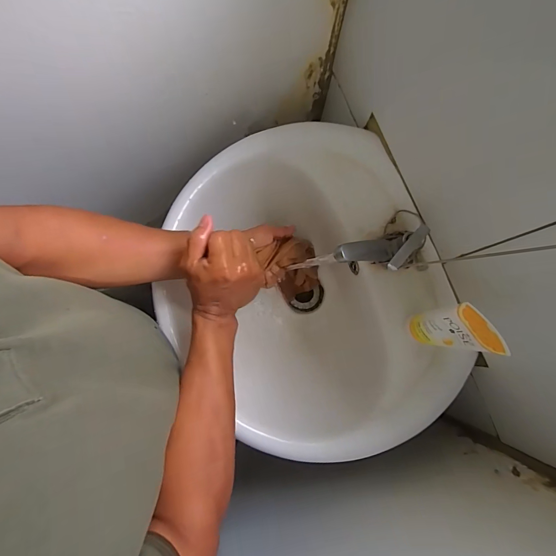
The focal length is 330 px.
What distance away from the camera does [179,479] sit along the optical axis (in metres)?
0.296

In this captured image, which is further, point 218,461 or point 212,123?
point 212,123

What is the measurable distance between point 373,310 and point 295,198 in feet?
0.752

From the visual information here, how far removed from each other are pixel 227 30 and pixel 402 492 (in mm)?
652

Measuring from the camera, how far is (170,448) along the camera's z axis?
311mm

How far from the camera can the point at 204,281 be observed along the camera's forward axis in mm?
345

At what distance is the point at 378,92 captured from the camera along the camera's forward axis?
60.6 cm

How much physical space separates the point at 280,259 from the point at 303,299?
0.467 ft

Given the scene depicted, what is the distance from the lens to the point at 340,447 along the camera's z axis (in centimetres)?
42.2

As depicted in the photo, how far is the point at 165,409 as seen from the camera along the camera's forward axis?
29.5cm

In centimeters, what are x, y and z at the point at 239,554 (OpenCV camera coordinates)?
(-4.7, 33.4, 39.4)

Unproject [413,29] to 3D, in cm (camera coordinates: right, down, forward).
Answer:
(21.6, -39.6, 52.0)

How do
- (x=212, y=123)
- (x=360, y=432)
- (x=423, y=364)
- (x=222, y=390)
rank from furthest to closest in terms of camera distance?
(x=212, y=123) > (x=423, y=364) > (x=360, y=432) > (x=222, y=390)

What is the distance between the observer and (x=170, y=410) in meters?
0.302

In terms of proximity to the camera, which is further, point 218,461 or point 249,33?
point 249,33

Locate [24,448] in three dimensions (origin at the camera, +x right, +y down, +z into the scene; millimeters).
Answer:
(-130, 88, 168)

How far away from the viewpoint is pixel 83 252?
0.343 meters

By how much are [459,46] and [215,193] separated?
0.467 m

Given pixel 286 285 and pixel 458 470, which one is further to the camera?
pixel 286 285

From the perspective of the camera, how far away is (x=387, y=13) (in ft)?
1.632

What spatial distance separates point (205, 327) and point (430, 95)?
1.911 feet

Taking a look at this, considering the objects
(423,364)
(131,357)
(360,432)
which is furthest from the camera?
(423,364)

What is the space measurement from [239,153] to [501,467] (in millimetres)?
555
